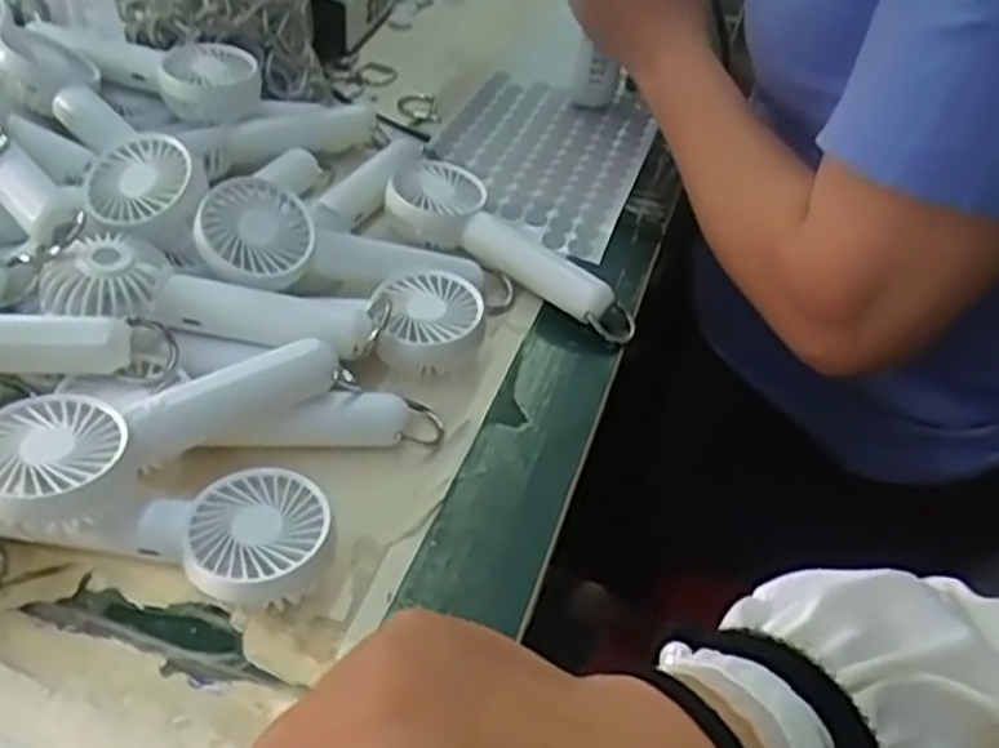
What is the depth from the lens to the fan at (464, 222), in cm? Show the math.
Opposite edges: (385, 192), (635, 324)
Real span across the line of sight ≈ 15.9 cm
Span in the image = √((635 - 385)² + (324 - 192)²) = 283 px
Focal length ≈ 940 px
Distance = focal length · real span / span in the image = 940 · 15.9 / 283 = 52.8 cm
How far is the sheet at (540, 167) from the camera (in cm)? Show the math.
Opposite edges: (432, 137), (618, 218)
Real span across the line of sight ≈ 13.6 cm
Span in the image = √((618 - 432)² + (218 - 137)²) = 203 px
Distance = focal length · real span / span in the image = 940 · 13.6 / 203 = 63.0 cm
